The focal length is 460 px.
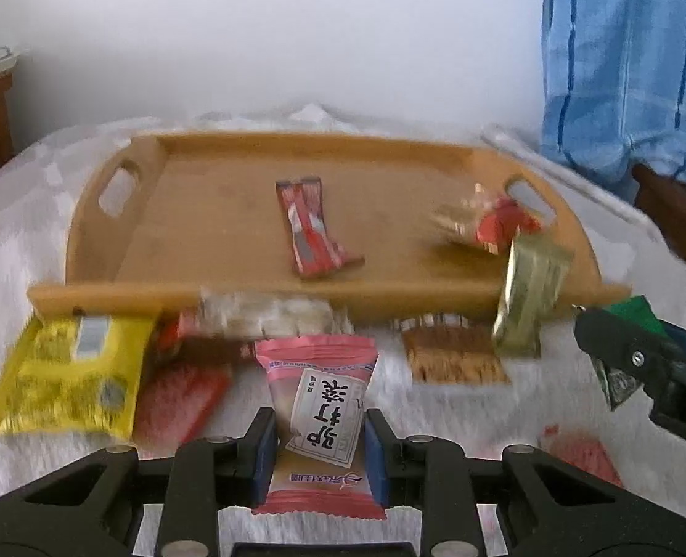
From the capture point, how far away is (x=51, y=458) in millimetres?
168

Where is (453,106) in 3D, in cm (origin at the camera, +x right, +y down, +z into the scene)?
(17.3, -27.0, 67.1)

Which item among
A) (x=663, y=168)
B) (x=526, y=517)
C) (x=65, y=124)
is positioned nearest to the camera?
(x=526, y=517)

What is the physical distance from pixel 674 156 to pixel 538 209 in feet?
1.179

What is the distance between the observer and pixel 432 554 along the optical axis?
0.058 m

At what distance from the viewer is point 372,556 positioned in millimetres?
58

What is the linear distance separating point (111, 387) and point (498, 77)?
0.684 m

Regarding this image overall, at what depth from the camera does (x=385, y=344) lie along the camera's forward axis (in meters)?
0.240

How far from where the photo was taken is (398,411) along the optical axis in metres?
0.214

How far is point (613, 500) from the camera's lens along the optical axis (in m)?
0.066

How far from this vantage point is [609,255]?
1.206ft

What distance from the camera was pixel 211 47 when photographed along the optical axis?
0.585 metres

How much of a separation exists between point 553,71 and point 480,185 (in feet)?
0.994

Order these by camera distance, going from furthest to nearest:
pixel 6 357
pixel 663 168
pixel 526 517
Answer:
pixel 663 168 → pixel 6 357 → pixel 526 517

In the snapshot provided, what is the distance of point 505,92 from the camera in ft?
2.159

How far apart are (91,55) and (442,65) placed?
0.527 m

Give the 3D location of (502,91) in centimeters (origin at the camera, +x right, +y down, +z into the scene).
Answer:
(25.3, -29.8, 65.6)

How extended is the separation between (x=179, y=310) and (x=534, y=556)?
0.658ft

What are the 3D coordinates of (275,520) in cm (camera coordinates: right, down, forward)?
(-2.7, 9.9, 16.8)

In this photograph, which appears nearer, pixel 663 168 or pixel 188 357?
pixel 188 357

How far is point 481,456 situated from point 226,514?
11.8cm
